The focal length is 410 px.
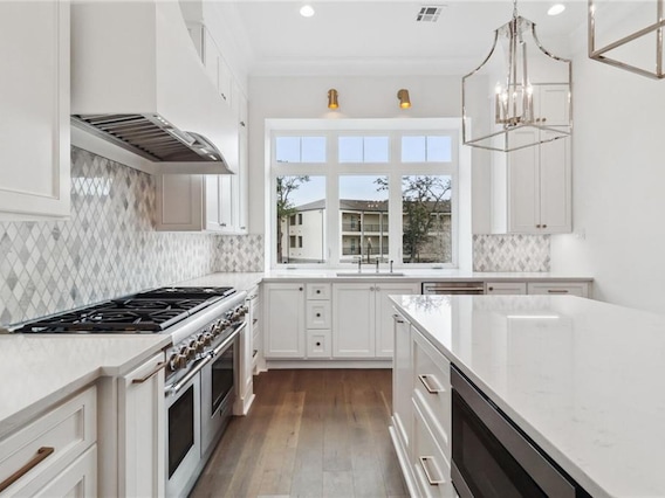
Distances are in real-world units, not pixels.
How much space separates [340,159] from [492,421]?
401 cm

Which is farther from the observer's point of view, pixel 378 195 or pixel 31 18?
pixel 378 195

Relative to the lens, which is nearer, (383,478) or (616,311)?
(616,311)

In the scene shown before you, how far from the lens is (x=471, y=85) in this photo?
4303 mm

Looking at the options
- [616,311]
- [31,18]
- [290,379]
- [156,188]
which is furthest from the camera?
[290,379]

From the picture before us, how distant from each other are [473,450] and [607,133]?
3424mm

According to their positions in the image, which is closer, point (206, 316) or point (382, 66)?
point (206, 316)

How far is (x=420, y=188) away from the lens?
471 centimetres

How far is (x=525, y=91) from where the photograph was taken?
1817 mm

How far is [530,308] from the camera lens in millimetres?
1879

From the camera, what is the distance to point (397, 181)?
4.70 m

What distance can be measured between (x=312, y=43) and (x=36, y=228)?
297cm

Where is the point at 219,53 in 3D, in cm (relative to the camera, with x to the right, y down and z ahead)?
(-87, -150, 313)

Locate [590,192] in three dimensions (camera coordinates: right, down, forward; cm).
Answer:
(232, -51, 372)

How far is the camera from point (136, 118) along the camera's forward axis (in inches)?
67.6

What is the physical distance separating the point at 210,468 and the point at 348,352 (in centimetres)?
189

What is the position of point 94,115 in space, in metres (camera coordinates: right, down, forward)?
(-0.91, -0.51, 1.55)

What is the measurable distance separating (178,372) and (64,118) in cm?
103

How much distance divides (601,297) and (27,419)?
404 cm

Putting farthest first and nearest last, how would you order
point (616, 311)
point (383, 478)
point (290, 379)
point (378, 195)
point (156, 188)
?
point (378, 195) > point (290, 379) > point (156, 188) > point (383, 478) > point (616, 311)

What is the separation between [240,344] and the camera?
2.79 meters

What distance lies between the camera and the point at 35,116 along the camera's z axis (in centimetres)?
126

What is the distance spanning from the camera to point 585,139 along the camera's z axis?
3760mm
